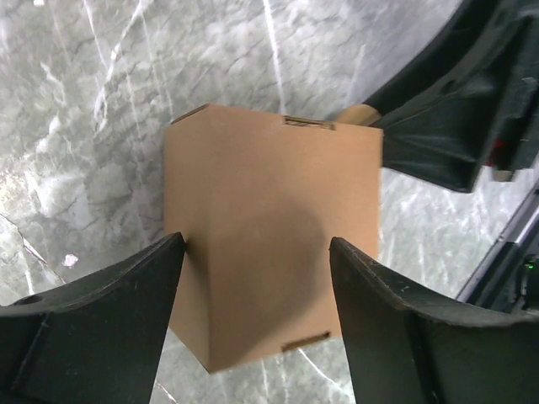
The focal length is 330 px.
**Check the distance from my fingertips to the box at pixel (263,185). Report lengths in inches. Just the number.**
1.1

